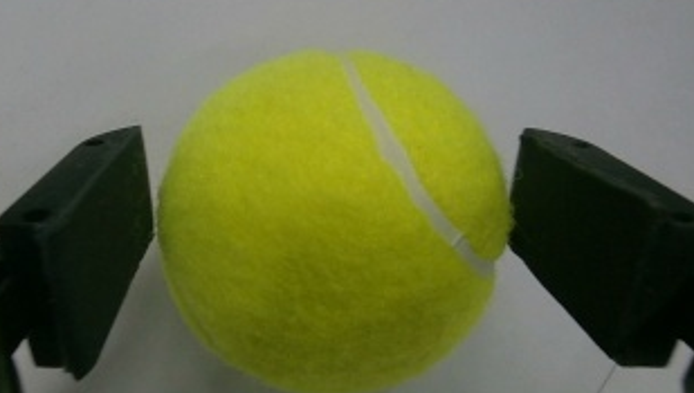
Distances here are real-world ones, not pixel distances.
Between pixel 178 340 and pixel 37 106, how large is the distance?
0.070m

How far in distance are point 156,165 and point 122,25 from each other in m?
0.043

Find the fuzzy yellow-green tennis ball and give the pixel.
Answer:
[335, 223]

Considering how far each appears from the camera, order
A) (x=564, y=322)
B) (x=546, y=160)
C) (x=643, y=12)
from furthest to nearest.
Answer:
(x=643, y=12), (x=564, y=322), (x=546, y=160)

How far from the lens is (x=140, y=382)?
10.6cm

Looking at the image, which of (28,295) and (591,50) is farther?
(591,50)

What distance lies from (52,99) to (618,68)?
19.0 centimetres

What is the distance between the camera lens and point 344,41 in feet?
0.503

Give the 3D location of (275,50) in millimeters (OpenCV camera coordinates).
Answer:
(-22, -44, 145)

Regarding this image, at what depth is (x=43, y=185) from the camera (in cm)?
7.3

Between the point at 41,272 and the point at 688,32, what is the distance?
0.241m

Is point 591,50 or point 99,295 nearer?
point 99,295

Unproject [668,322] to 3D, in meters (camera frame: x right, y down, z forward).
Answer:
(0.050, 0.020, 0.081)

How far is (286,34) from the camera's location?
0.147 m

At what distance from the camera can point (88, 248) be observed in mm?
72

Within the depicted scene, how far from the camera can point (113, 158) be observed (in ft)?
0.271

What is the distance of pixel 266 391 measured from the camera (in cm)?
11.4

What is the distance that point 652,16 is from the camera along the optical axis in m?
0.205
